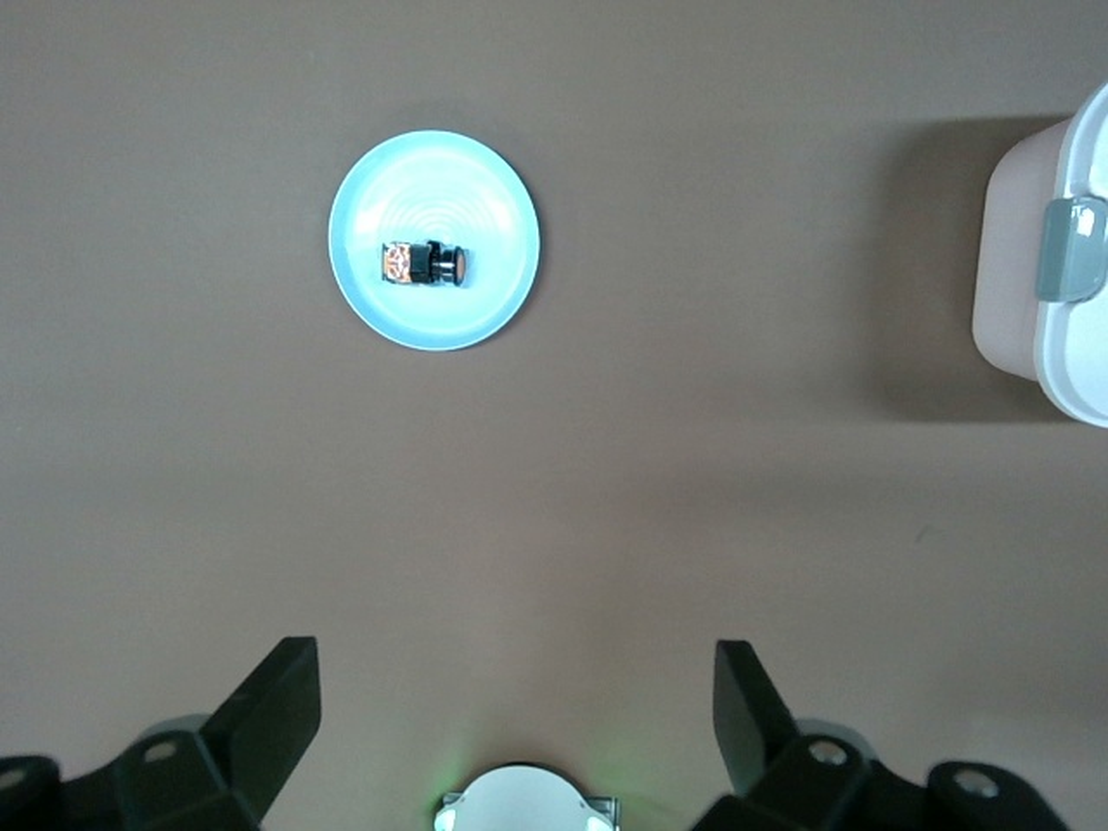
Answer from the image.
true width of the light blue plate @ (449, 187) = 0.18 meters.
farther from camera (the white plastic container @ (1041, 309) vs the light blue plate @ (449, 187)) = The light blue plate.
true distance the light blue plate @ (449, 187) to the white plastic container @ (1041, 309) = 0.46 meters.
